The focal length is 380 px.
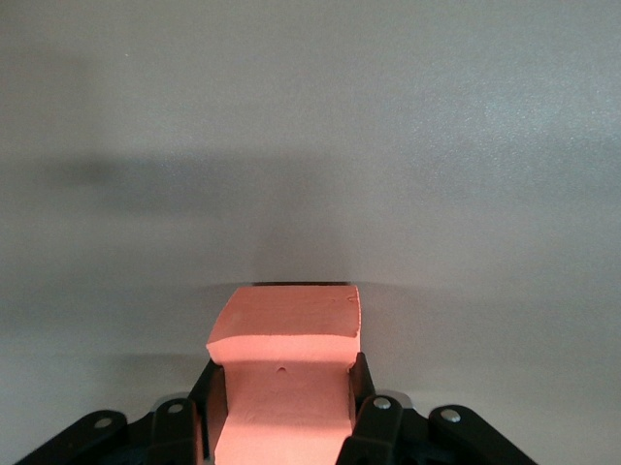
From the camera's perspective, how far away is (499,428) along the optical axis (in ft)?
0.694

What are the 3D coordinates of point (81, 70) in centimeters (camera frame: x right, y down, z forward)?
(-11.7, -8.3, 18.8)

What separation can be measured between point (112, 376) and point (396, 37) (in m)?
0.245

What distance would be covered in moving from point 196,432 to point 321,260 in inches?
4.34

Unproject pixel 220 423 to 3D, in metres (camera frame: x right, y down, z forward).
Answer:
(-0.034, 0.070, 0.138)

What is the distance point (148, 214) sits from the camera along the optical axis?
0.202 meters

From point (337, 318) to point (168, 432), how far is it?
74 millimetres

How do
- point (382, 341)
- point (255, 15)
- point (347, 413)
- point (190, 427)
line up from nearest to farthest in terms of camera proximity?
point (190, 427)
point (347, 413)
point (255, 15)
point (382, 341)

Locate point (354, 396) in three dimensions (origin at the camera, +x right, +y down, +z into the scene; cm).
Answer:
(1.4, 5.4, 12.3)

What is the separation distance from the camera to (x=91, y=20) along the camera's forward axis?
183 millimetres

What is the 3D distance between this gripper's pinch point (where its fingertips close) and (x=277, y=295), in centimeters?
3.4

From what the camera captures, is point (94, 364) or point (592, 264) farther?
point (94, 364)

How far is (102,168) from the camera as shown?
7.81 inches

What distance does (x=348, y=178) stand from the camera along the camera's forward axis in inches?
7.42

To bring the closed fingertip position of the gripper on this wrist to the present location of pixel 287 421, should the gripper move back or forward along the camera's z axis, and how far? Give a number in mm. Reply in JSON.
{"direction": "back", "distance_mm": 19}

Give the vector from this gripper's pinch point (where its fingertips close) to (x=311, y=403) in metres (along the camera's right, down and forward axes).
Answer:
(0.010, 0.005, -0.021)

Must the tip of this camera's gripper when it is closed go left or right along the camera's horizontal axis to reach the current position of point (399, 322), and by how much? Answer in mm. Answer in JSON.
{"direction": "right", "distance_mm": 57}

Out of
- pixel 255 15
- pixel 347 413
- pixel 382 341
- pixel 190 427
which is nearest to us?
pixel 190 427

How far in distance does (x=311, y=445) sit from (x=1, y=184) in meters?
0.212

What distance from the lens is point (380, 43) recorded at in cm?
17.4

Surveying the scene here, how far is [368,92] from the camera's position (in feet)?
0.587

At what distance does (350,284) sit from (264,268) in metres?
0.047

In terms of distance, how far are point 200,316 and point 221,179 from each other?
0.258ft

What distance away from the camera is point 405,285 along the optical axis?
7.80 inches

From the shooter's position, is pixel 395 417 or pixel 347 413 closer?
pixel 395 417

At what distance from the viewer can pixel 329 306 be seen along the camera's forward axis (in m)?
0.164
